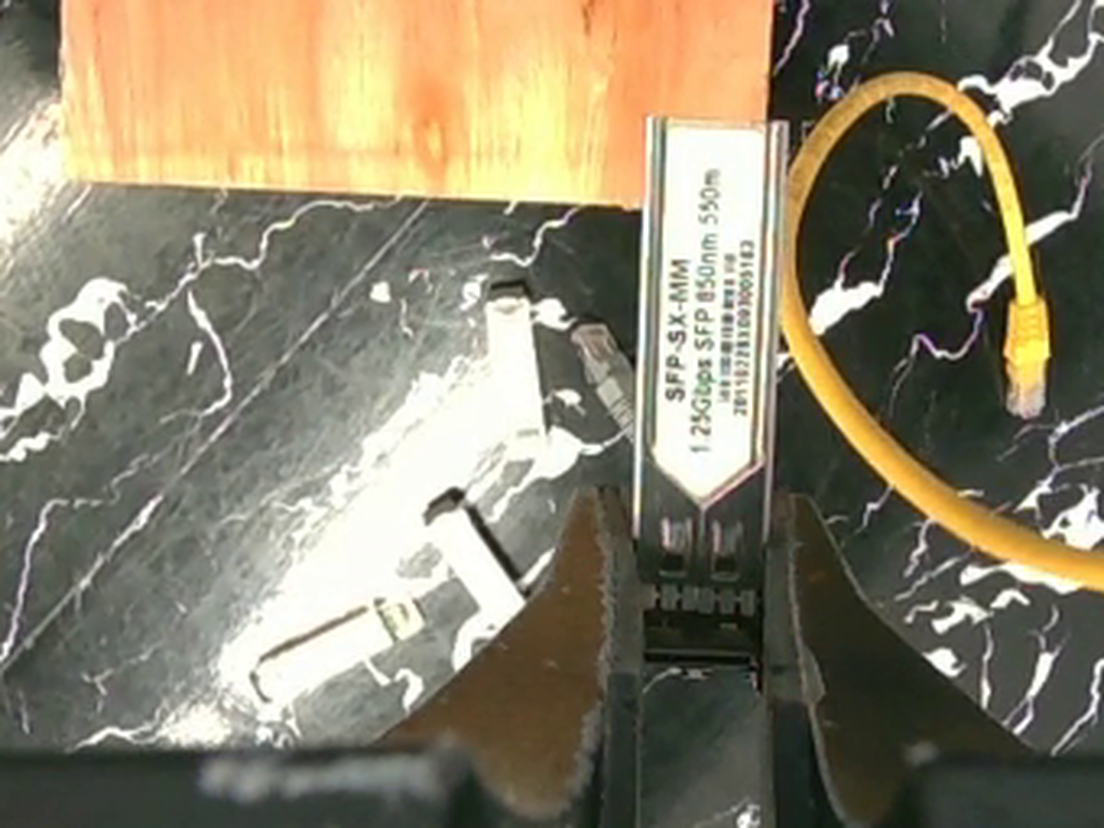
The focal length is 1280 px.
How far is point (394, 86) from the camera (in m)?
0.405
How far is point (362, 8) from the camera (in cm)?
40.0
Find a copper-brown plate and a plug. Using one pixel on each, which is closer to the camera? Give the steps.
Copper-brown plate: at (423, 40), depth ≈ 40.3 cm
Plug: at (712, 316), depth ≈ 12.3 cm
Compare the depths: 12.3 < 40.3
Closer: plug
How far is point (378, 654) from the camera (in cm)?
44.1
